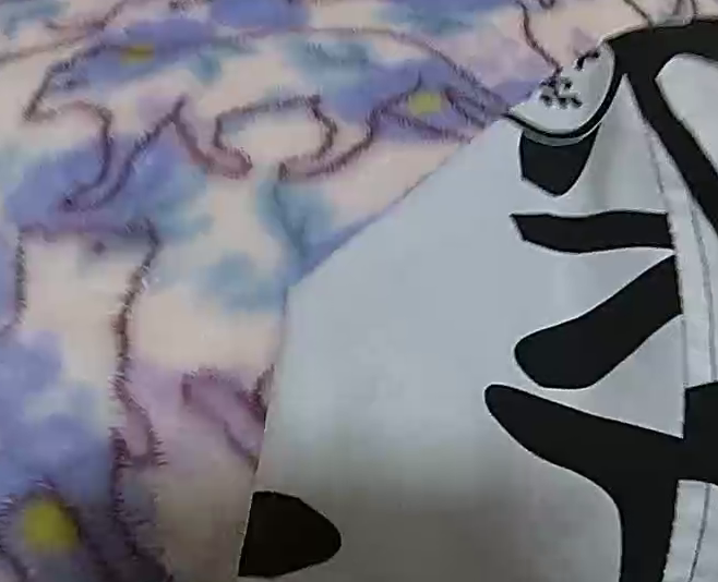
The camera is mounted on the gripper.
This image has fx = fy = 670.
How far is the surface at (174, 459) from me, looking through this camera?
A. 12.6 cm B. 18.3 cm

A.

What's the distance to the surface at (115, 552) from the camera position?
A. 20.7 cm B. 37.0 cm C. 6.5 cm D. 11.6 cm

D.

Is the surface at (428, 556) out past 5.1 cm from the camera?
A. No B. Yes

B.

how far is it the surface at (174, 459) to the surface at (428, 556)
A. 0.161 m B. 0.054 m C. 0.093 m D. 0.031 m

B.

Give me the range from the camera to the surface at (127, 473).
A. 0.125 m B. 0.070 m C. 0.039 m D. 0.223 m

A.

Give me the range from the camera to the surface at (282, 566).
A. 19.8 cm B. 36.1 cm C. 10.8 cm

C.

